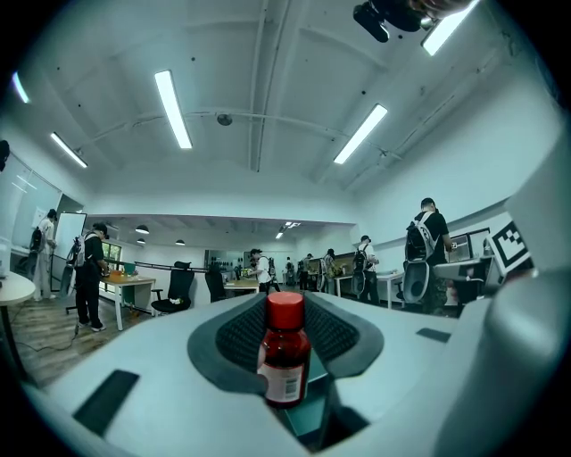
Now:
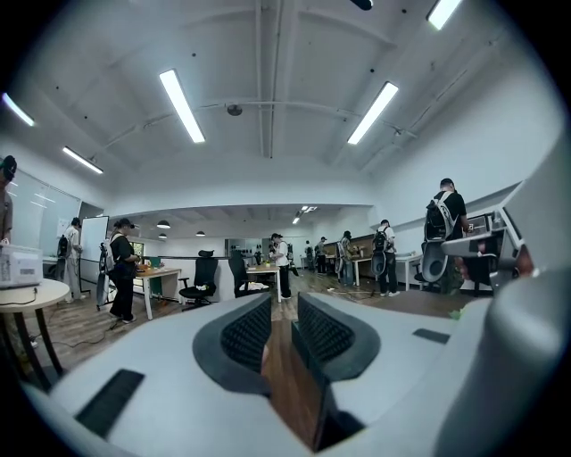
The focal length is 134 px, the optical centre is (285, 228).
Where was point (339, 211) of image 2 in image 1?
[322, 229]
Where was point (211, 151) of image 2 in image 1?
[198, 158]
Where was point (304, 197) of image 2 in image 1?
[288, 213]
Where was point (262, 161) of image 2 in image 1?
[249, 173]
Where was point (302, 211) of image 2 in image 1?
[286, 227]
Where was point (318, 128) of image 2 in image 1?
[307, 146]
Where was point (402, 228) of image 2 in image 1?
[382, 247]
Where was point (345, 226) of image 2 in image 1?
[328, 243]
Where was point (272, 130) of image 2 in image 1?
[261, 144]
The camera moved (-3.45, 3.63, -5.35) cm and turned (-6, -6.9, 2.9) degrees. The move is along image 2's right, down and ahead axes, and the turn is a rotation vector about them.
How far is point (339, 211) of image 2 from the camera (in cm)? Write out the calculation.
Match in image 1: (322, 229)
Lens distortion: small
Without the rotation = (322, 229) rotated by (6, 6.9, -2.9) degrees = (340, 212)
Shift in x = 340 - 339 = 1 px, too small to triangulate
Depth ≈ 535.1 cm
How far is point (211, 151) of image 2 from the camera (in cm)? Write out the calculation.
Match in image 1: (198, 158)
Lens distortion: too large to triangulate
Depth ≈ 289.5 cm
